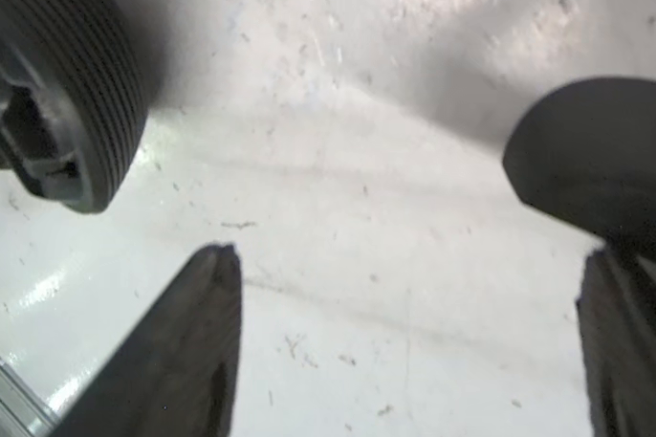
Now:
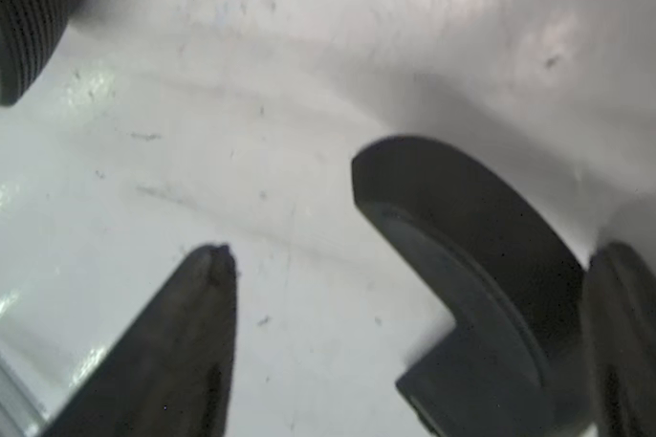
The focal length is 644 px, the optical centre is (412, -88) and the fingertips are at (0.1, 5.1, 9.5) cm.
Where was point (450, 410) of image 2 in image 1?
out of view
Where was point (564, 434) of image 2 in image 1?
out of view
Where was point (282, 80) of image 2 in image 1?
[385, 155]
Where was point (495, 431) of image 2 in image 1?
out of view
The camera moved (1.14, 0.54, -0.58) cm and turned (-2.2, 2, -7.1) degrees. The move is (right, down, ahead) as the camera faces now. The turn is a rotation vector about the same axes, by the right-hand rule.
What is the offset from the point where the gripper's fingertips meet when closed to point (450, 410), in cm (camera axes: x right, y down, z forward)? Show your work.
Match in image 1: out of view, so can't triangulate
Estimated depth ≈ 11.2 cm
Right of the camera ≈ 0.7 cm
Down from the camera ≈ 8.1 cm
Offset = (right, down, depth) - fingertips = (0.7, 8.1, 11.2) - (0.1, 5.1, 9.5) = (0.6, 3.0, 1.7) cm
Between the fingers? no
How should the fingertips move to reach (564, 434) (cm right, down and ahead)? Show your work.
Match in image 1: out of view, so can't triangulate
Estimated depth ≈ 9.6 cm
Right of the camera ≈ 2.3 cm
Down from the camera ≈ 7.3 cm
Offset = (right, down, depth) - fingertips = (2.3, 7.3, 9.6) - (0.1, 5.1, 9.5) = (2.2, 2.2, 0.1) cm
Between the fingers? no
